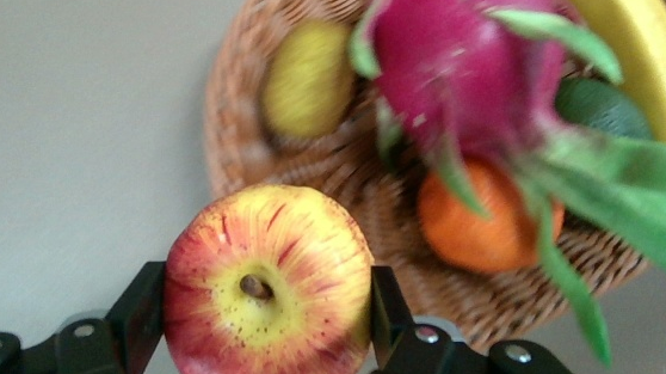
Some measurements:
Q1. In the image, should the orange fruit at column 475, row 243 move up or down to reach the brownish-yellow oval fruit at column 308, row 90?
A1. up

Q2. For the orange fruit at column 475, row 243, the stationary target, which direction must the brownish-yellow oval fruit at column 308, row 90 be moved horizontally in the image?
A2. right

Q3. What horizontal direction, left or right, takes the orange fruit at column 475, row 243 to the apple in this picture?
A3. left

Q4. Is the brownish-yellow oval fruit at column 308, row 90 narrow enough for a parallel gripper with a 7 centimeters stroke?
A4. Yes

